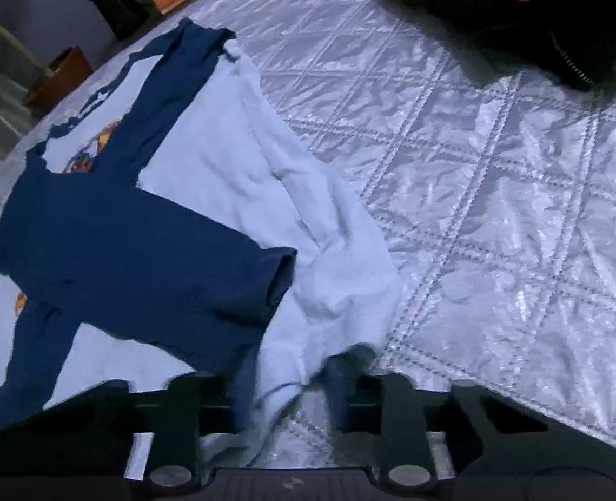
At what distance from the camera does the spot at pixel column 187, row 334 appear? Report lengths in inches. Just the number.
7.8

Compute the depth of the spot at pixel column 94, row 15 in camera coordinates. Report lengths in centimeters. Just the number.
111.5

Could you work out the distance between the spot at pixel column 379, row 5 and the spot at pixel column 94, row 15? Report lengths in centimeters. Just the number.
131.0

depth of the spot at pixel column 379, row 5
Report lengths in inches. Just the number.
11.5

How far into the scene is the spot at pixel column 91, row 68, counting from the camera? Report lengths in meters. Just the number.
1.104

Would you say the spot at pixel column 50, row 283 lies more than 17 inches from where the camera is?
no

